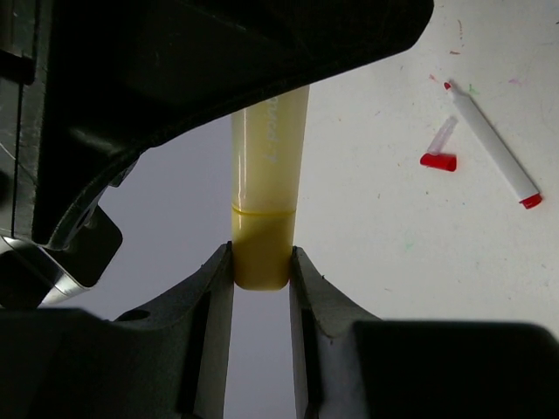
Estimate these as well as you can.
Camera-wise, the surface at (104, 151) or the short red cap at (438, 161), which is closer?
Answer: the surface at (104, 151)
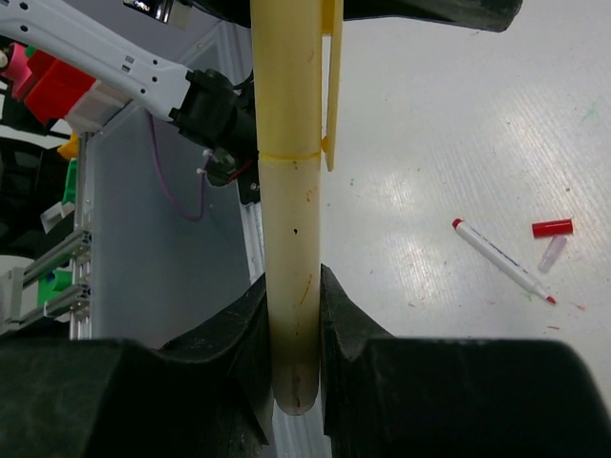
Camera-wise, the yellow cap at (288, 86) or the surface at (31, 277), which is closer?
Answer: the yellow cap at (288, 86)
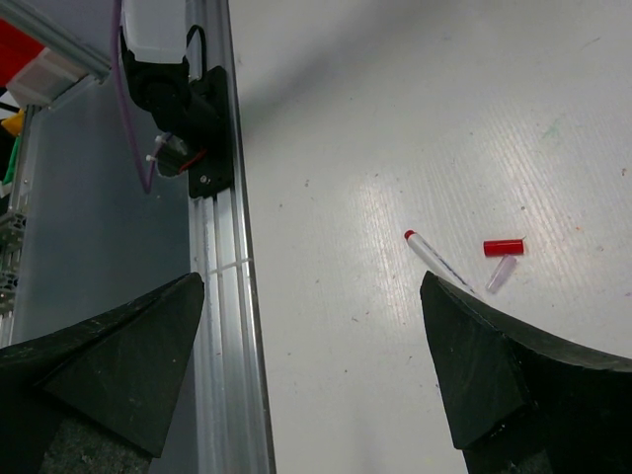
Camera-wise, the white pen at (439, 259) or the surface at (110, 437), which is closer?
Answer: the surface at (110, 437)
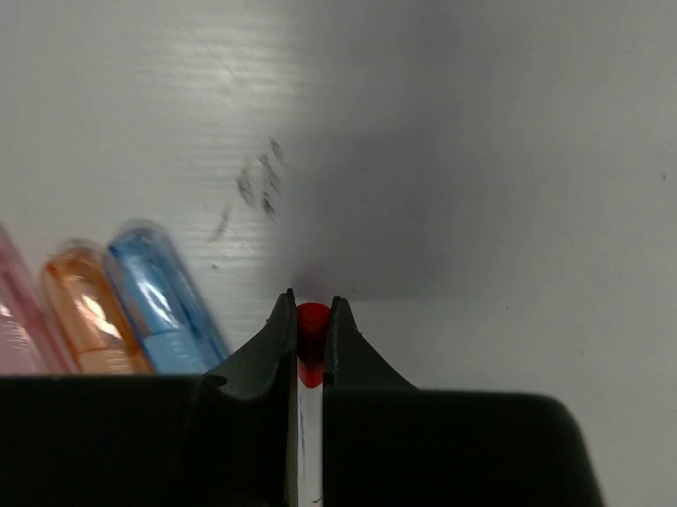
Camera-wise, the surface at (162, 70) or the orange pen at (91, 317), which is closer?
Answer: the surface at (162, 70)
